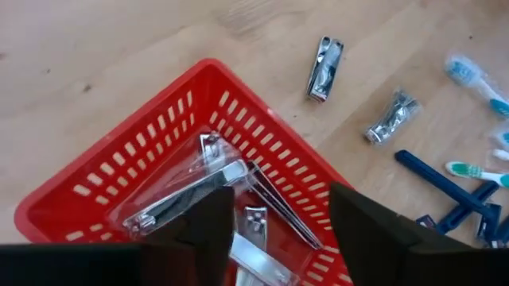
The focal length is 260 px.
(1) The shiny metal nail clipper @ (x=331, y=47) — left of the gripper or not?
Solution: No.
(2) Along the gripper's forward direction, how far do the fingertips have left to the shiny metal nail clipper @ (x=331, y=47)? Answer in mm.
Solution: Around 163 mm.
(3) Give the fingertip-relative position of the basket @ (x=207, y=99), gripper frame. Answer in mm.
Solution: Left: 40 mm, up: 28 mm, forward: 62 mm.
